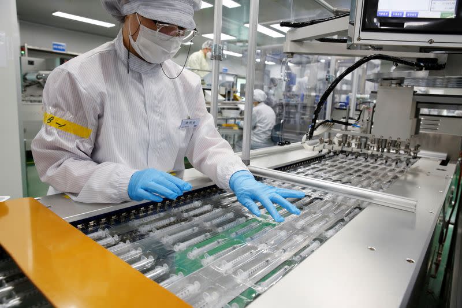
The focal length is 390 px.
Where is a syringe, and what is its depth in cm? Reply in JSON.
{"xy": [204, 248], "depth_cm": 79.6}
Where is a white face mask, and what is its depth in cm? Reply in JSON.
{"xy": [154, 44], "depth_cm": 112.6}
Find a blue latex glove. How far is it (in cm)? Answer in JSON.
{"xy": [262, 195], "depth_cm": 98.6}
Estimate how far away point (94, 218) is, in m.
0.91
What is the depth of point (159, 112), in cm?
119.2
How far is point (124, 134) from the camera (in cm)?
112.4
